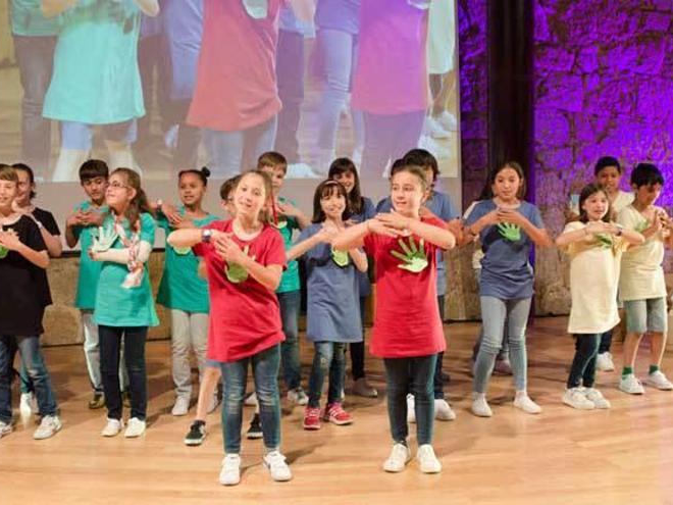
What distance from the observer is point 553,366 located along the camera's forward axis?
5.04 m

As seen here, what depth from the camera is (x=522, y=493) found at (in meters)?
2.89

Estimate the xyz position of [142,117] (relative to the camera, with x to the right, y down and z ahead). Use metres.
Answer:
(-1.40, -0.97, 5.91)

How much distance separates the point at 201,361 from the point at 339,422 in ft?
2.39

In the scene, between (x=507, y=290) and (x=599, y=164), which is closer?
(x=507, y=290)

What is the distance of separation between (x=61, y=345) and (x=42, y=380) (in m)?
2.49

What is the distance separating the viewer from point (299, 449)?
3.42 m

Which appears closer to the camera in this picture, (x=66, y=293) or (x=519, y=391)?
(x=519, y=391)

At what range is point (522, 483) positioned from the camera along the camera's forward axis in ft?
9.81

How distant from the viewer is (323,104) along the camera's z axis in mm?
6337

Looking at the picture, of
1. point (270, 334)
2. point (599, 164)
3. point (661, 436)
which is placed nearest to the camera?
point (270, 334)

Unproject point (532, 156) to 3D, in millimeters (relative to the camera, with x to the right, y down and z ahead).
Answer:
(1566, -765, 6676)

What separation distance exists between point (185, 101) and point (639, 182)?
319 centimetres

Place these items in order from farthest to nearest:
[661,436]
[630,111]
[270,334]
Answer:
[630,111] > [661,436] > [270,334]

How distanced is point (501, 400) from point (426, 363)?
1222 mm

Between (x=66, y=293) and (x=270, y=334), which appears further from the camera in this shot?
(x=66, y=293)

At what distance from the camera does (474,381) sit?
3.94 m

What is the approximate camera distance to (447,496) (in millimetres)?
2863

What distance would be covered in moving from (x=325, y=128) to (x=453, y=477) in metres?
3.78

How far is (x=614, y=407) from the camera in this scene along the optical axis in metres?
4.05

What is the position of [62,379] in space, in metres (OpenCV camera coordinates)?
(-1.62, 0.75, 4.85)

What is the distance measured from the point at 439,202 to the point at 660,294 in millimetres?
1354

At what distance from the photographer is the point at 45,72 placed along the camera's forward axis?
5.72 m
